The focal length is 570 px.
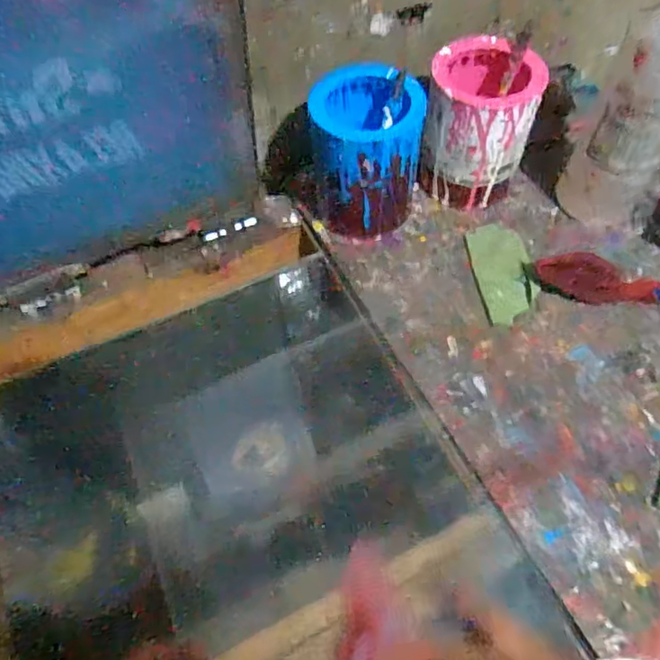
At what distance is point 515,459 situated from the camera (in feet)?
1.626

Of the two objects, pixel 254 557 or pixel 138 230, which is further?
pixel 138 230

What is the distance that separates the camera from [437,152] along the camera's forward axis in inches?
24.05

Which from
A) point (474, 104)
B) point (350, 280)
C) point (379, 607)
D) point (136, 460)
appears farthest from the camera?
point (350, 280)

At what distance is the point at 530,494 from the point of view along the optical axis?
481 millimetres

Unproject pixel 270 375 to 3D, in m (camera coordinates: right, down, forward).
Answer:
(-0.057, 0.043, 0.544)

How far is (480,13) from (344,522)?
1.843 feet

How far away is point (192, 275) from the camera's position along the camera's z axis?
2.132 feet

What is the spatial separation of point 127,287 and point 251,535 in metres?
0.307

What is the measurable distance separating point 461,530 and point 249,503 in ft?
0.573

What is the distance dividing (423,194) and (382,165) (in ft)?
0.431

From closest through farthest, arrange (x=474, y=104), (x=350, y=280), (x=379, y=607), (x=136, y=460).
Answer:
(x=379, y=607)
(x=136, y=460)
(x=474, y=104)
(x=350, y=280)

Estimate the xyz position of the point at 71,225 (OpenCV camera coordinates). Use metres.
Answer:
(-0.233, -0.094, 0.518)

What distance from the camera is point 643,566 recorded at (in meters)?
0.449

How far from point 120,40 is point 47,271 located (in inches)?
9.97

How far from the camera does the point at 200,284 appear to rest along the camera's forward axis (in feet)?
2.170

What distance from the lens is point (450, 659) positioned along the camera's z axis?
413 millimetres

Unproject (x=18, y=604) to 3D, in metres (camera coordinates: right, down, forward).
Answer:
(-0.240, 0.212, 0.443)

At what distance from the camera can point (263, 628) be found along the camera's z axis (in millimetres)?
423

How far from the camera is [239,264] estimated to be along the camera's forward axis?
0.669 meters

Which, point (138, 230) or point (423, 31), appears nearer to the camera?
point (138, 230)

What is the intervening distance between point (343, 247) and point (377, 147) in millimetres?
123
